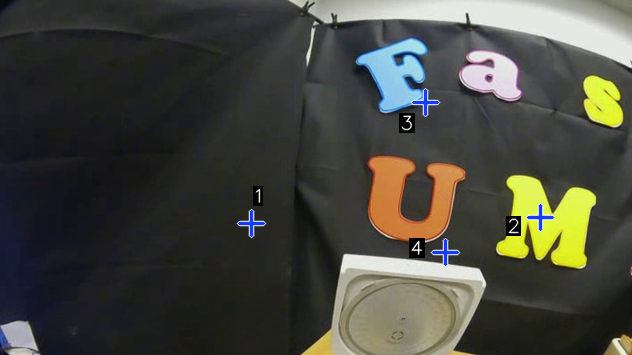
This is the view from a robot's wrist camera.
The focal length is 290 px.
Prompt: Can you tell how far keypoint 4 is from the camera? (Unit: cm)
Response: 78.1 centimeters.

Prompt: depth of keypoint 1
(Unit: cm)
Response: 87.4 centimeters.

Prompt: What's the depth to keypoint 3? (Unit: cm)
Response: 89.0 centimeters.

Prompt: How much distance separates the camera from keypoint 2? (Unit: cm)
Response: 67.5 centimeters.

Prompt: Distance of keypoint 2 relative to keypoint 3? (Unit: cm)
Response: 56.0 centimeters.

